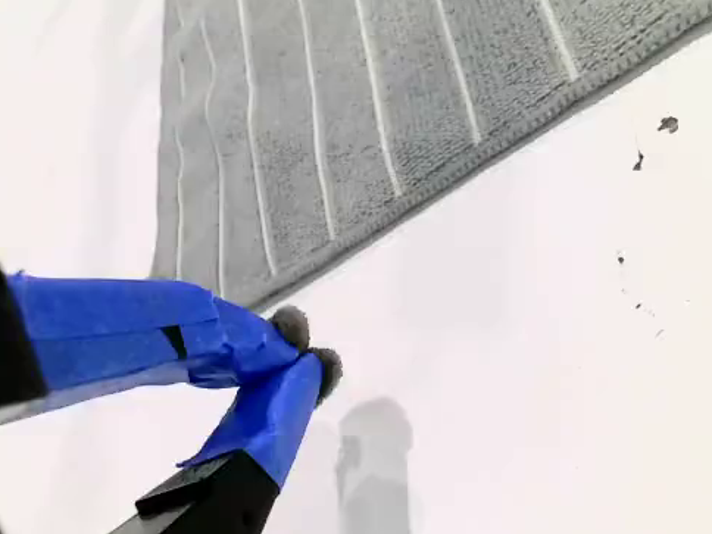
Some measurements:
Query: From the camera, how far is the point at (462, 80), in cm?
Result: 17.5 cm
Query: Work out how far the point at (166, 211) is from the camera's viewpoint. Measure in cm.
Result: 27.4 cm
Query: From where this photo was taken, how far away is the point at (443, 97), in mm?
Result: 178 mm
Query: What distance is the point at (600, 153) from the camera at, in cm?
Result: 14.1 cm
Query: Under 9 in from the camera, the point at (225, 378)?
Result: Yes
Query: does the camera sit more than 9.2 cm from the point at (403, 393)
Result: Yes
